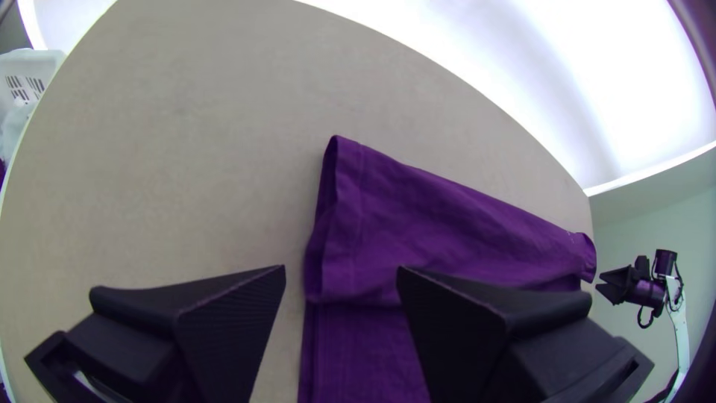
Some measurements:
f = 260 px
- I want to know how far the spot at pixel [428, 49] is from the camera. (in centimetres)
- ~34.1 centimetres
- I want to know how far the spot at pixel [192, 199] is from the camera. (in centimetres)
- ~15.1 centimetres
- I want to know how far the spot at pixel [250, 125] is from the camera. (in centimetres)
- ~17.9 centimetres
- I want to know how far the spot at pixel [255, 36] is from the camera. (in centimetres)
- ~19.8 centimetres
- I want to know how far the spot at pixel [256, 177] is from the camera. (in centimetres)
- ~17.2 centimetres
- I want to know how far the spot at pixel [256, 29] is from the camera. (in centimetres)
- ~20.0 centimetres
